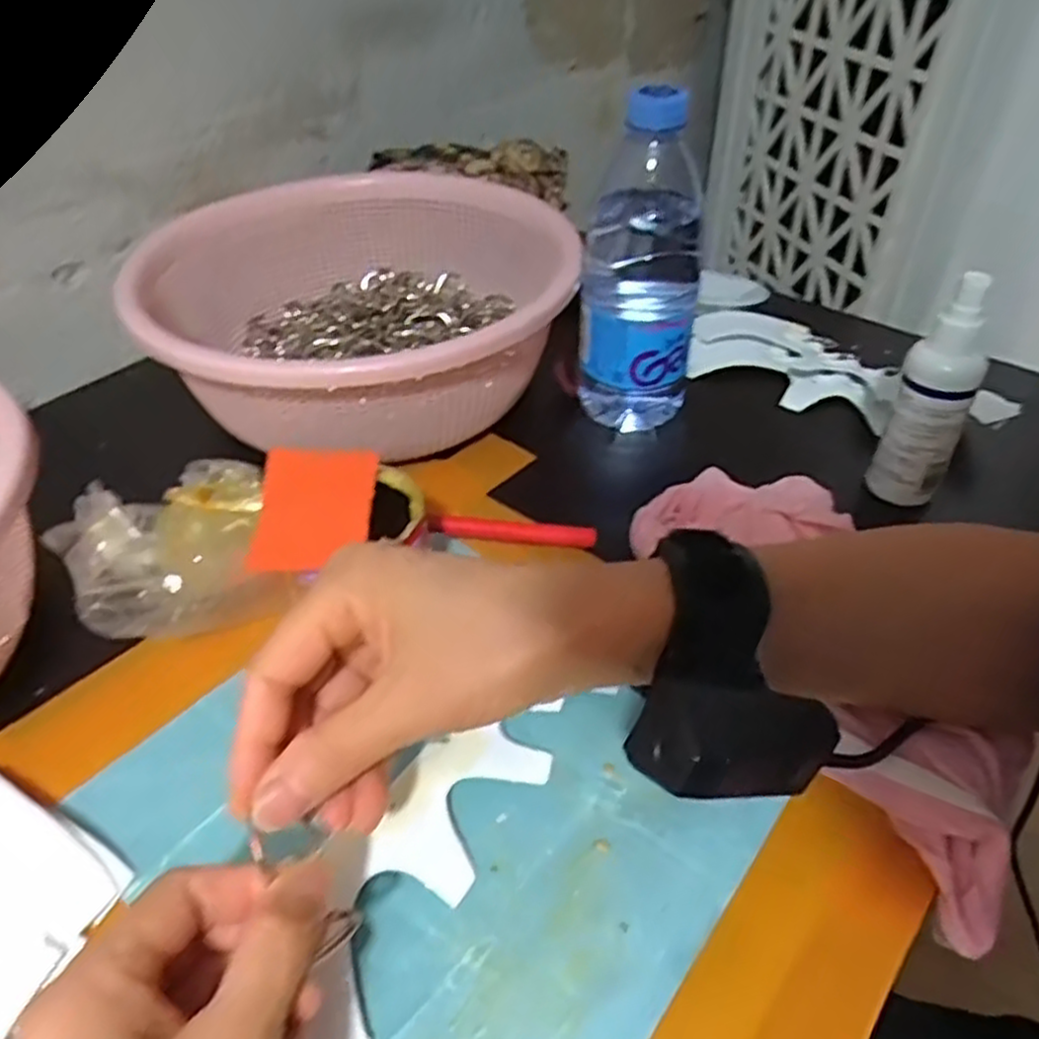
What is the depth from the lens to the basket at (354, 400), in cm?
51.4
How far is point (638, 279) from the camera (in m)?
0.430
